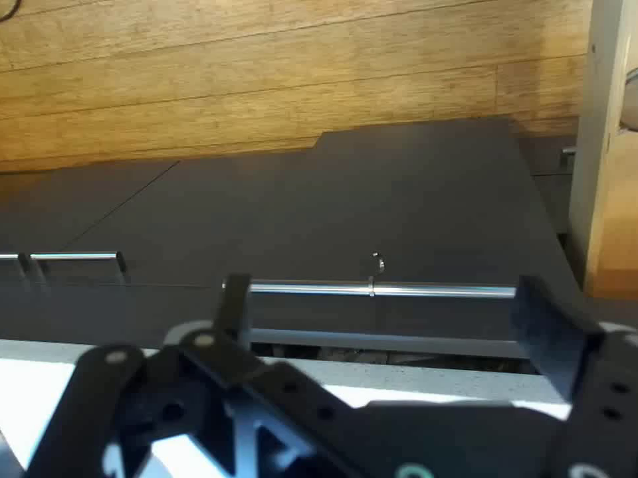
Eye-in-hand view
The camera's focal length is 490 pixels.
### From the camera, how far is the surface at (398,125)?
(1) 136.7 centimetres
(2) 64.5 centimetres
(1)

### From the camera, how far is the surface at (272,230)?
(1) 41.0 centimetres
(2) 87.4 centimetres
(2)

### The surface at (259,166) is how far from the camera?
(1) 123.0 centimetres
(2) 72.6 centimetres
(1)

### Depth reading at the surface at (273,274)?
(1) 35.0 centimetres
(2) 152.0 centimetres
(3) 16.8 centimetres
(4) 72.9 centimetres
(4)

### checking depth order, the surface at (425,230) or the surface at (68,230) nearer the camera?
(1) the surface at (425,230)
(2) the surface at (68,230)
(1)

### What distance is the surface at (451,36) from the camera at?
(1) 41.5 centimetres
(2) 123.2 centimetres
(3) 212.4 centimetres
(4) 71.5 centimetres
(2)

